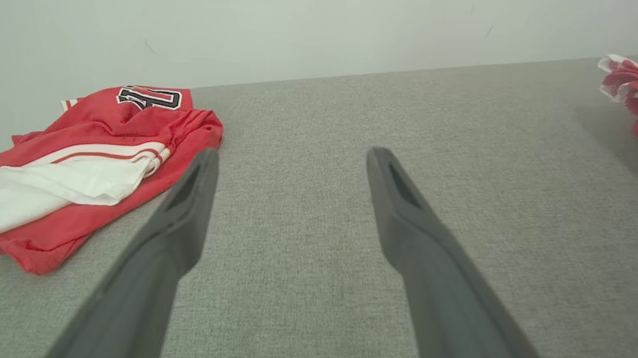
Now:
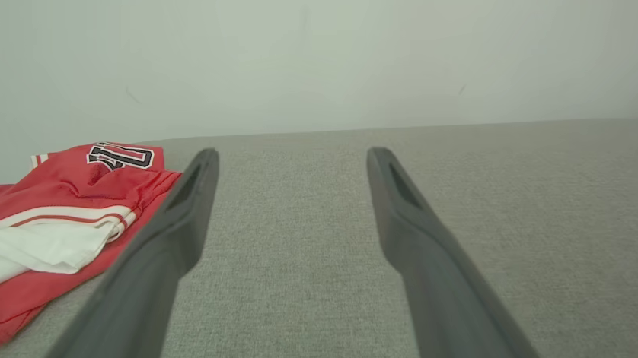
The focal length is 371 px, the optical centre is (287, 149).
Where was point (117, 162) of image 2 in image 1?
[147, 102]
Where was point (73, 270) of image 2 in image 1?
[114, 201]
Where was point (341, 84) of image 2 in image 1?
[365, 27]
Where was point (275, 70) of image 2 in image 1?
[297, 14]
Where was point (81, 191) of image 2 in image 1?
[114, 129]
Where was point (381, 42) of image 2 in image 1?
out of view
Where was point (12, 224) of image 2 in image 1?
[51, 161]
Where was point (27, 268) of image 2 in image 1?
[69, 201]
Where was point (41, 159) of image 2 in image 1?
[71, 103]
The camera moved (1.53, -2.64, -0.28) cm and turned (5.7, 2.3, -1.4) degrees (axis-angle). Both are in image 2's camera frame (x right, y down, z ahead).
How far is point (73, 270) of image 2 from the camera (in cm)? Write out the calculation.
Match in image 1: (114, 201)
Lens distortion: small
Corrected for the turn = (114, 201) rotated by (-5.7, -2.3, 1.4) degrees = (90, 236)
Parallax in y = 236 - 270 = -34 px
Pixels from centre = 236 - 149 = 87 px
Depth = (focal length * move down - pixels from centre * move ahead) / parallax = (371 * (-2.64) - 87 * (-0.28)) / (-34) = (-979.44 - (-24.36)) / (-34) = -955.08 / (-34) = 28.1 cm
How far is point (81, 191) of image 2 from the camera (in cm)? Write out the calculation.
Match in image 1: (114, 129)
Lens distortion: small
Corrected for the turn = (114, 129) rotated by (-5.7, -2.3, 1.4) degrees = (96, 161)
Parallax in y = 161 - 191 = -30 px
Pixels from centre = 161 - 149 = 12 px
Depth = (focal length * move down - pixels from centre * move ahead) / parallax = (371 * (-2.64) - 12 * (-0.28)) / (-30) = (-979.44 - (-3.36)) / (-30) = -976.08 / (-30) = 32.5 cm
